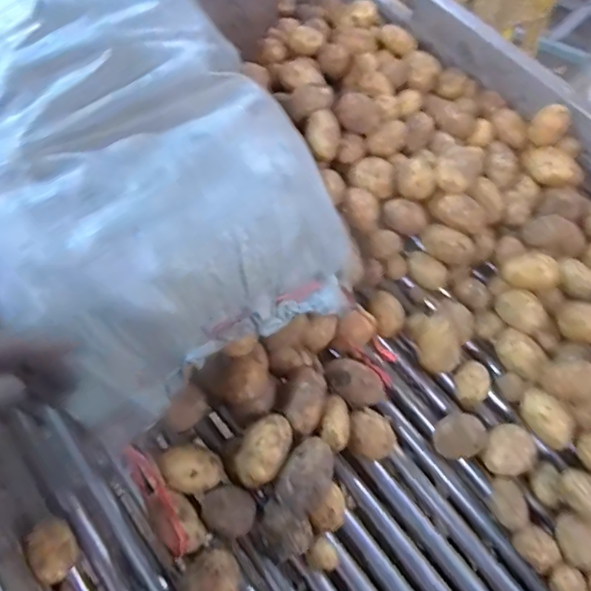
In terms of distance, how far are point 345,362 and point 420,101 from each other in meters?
0.367

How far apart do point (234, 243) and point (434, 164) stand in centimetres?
29.8

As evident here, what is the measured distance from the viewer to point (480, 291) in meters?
0.606

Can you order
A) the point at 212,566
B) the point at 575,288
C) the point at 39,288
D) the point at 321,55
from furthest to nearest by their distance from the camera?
1. the point at 321,55
2. the point at 575,288
3. the point at 212,566
4. the point at 39,288

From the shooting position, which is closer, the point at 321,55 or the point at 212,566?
the point at 212,566

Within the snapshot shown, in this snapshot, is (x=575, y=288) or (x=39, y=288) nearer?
(x=39, y=288)

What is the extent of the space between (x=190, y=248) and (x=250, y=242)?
2.13 inches

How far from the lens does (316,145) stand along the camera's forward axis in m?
0.601

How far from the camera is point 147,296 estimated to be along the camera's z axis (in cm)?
45.2

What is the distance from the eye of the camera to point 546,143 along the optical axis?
25.47 inches

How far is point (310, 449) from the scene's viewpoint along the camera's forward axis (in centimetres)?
48.8

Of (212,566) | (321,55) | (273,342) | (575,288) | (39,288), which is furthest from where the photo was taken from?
(321,55)

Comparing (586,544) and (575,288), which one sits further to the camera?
(575,288)

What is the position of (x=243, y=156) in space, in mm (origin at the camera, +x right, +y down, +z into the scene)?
(-49, -132, 479)

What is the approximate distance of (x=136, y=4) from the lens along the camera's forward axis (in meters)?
0.467

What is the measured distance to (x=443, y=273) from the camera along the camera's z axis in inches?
25.07

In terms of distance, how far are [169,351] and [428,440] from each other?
11.02 inches

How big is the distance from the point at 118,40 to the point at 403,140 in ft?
1.129

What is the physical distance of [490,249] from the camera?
2.058 feet

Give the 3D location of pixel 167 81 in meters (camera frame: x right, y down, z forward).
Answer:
(-0.121, -0.202, 0.472)

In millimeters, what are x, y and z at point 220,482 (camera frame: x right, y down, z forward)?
(-69, 166, 509)

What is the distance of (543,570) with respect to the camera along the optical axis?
0.507m

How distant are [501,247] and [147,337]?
0.431m
